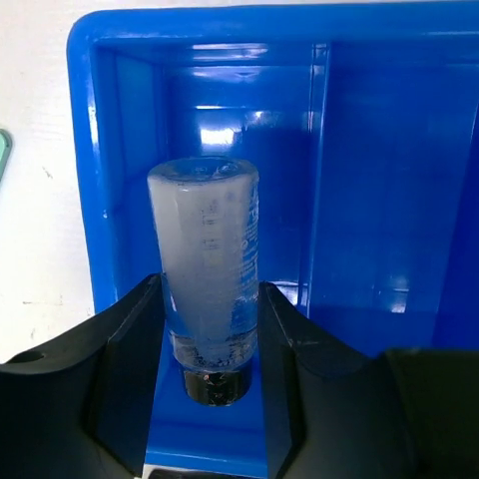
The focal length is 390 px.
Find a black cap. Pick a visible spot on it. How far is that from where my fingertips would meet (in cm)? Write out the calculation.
Where the fingertips would meet: pixel (209, 287), depth: about 14.9 cm
Black cap: pixel (224, 388), depth: about 14.8 cm
Forward = object depth - fingertip depth = 14.8 - 14.9 = -0.1 cm
Right of the fingertips: about 0.5 cm
Down from the fingertips: about 3.8 cm
Total distance = sqrt(forward^2 + right^2 + down^2) = sqrt((-0.1)^2 + 0.5^2 + 3.8^2) = 3.8 cm
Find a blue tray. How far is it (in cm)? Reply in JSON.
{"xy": [386, 120], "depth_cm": 20.1}
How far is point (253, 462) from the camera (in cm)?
18.4
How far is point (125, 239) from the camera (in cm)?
16.9
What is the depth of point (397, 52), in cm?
15.5
